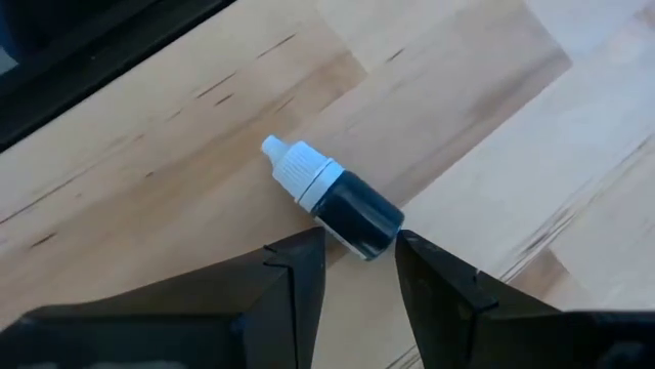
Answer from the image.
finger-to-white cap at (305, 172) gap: 3.4 centimeters
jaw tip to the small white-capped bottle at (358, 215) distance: 2.2 centimeters
